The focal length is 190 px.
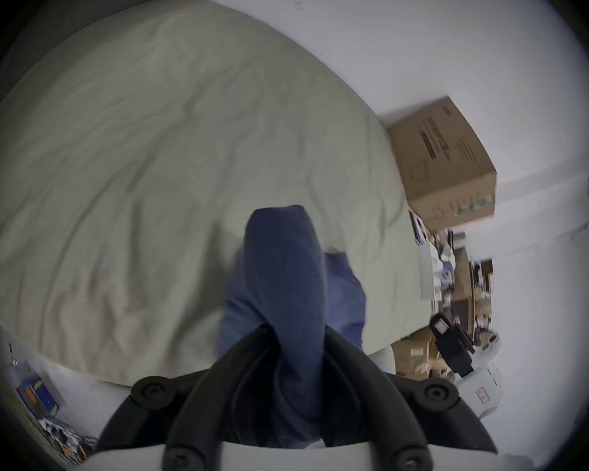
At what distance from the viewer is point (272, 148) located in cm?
31.9

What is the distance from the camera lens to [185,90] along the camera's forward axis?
0.23 metres

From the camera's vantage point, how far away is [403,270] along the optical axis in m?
0.59

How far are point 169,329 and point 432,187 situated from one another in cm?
103.4

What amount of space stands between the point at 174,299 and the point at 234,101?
0.34 metres

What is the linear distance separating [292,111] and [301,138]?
0.282 feet

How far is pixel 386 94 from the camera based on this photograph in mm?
817

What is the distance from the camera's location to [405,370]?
3.424 feet

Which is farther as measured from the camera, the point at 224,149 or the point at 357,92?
the point at 357,92

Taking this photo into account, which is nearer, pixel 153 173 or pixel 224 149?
pixel 153 173

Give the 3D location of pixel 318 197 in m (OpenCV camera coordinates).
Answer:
(0.047, -0.074, 0.366)

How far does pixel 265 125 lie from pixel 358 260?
0.34 metres

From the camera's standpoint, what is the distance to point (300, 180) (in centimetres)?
34.4

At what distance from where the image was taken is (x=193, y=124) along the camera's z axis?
0.753 ft

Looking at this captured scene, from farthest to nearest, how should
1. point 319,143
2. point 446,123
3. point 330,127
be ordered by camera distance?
point 446,123
point 330,127
point 319,143

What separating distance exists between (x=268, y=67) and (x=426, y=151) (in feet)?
2.86

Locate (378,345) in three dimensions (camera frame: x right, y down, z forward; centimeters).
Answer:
(21.2, 28.1, 40.3)

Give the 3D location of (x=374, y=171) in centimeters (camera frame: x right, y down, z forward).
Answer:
(27.7, -22.3, 60.4)

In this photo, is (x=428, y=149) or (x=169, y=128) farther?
(x=428, y=149)

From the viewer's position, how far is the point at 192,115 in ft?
0.76

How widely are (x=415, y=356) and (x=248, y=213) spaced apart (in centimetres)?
153.2

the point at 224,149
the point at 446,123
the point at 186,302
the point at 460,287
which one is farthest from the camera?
the point at 460,287

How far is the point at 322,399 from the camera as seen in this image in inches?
2.61
